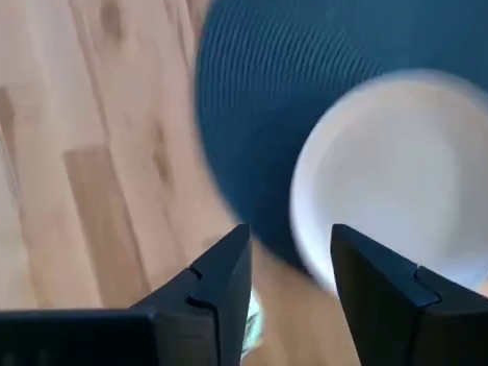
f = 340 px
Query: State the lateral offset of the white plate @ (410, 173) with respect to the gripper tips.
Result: right 11.7cm
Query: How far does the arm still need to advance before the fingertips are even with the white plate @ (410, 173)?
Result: approx. 18.9cm
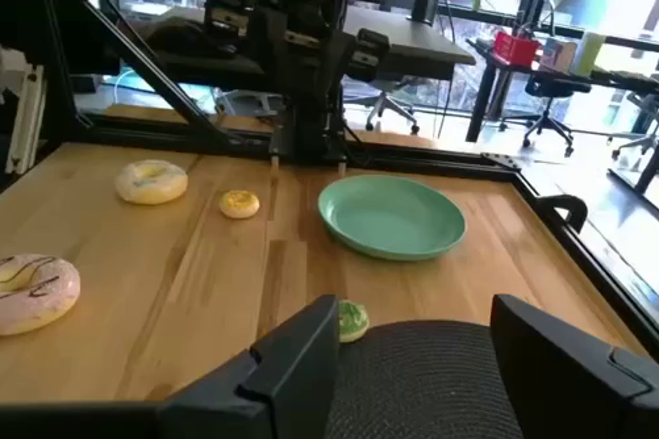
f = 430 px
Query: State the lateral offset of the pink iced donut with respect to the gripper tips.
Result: left 30.9cm
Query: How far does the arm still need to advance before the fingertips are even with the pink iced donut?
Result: approx. 21.2cm
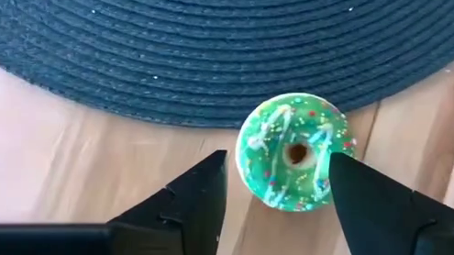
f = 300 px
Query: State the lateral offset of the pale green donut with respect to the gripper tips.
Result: right 0.4cm
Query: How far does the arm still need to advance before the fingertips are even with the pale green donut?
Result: approx. 1.1cm
